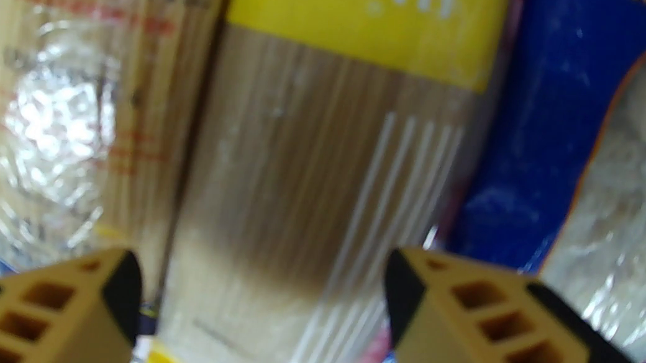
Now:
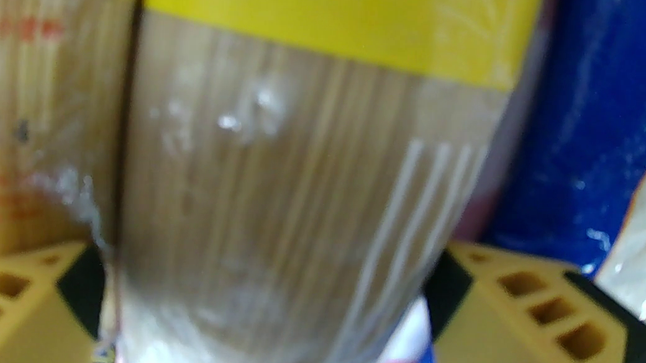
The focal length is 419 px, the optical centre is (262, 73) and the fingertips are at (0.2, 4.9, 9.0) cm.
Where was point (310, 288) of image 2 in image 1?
[320, 216]
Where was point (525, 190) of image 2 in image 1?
[488, 177]
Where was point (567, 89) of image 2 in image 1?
[521, 97]
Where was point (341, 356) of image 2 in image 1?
[334, 293]
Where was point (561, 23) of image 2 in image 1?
[518, 47]
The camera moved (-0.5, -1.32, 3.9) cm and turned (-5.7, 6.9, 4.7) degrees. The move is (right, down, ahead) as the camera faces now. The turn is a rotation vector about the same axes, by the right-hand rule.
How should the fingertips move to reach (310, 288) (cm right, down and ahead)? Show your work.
In image 1: (320, 216)
Lens distortion: too large to triangulate
Depth: about 7.1 cm
Right of the camera: about 0.9 cm
Down from the camera: about 4.1 cm
From the fingertips = (right, down, depth) - fingertips = (0.9, 4.1, 7.1) - (0.2, 4.9, 9.0) = (0.7, -0.8, -1.9) cm
Between the fingers? maybe
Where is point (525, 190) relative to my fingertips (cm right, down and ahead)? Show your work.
In image 1: (488, 177)
Lens distortion: too large to triangulate
Depth: about 8.0 cm
Right of the camera: about 6.2 cm
Down from the camera: about 2.8 cm
From the fingertips = (right, down, depth) - fingertips = (6.2, 2.8, 8.0) - (0.2, 4.9, 9.0) = (6.0, -2.1, -1.0) cm
Between the fingers? no
